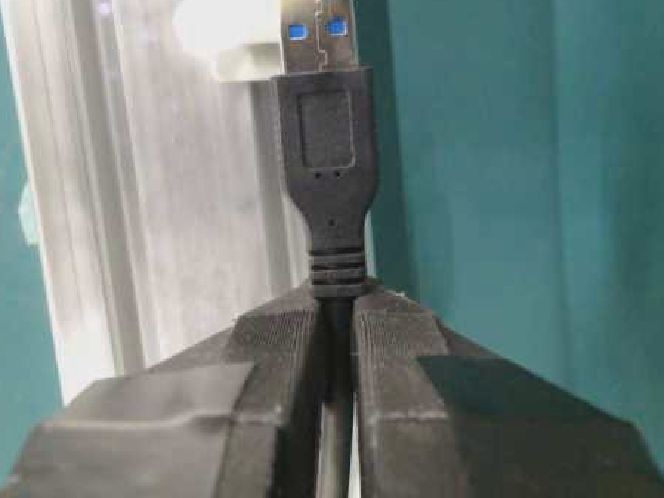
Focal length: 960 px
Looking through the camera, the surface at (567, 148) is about 20cm away.
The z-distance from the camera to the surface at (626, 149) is 20cm.
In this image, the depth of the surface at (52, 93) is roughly 17cm.
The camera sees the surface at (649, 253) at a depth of 20cm.
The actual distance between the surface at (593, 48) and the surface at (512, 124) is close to 2cm.
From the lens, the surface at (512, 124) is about 19cm away.
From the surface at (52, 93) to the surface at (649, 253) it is 12cm.
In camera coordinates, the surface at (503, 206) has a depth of 20cm.
